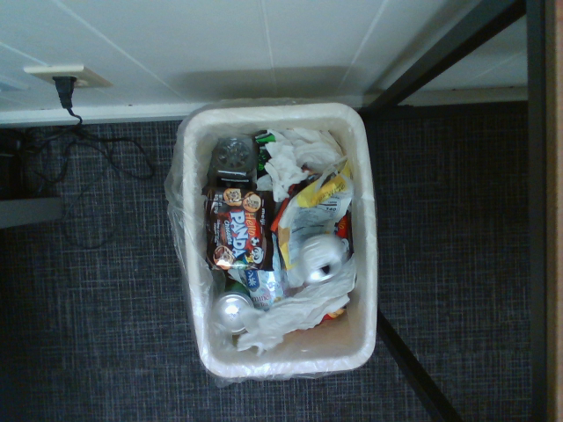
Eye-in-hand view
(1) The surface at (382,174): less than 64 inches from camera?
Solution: yes
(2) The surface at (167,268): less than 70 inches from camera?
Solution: yes
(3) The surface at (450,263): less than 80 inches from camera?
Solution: yes
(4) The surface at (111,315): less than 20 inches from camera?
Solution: no
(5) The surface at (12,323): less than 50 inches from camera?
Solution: yes
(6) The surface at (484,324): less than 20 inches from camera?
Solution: no
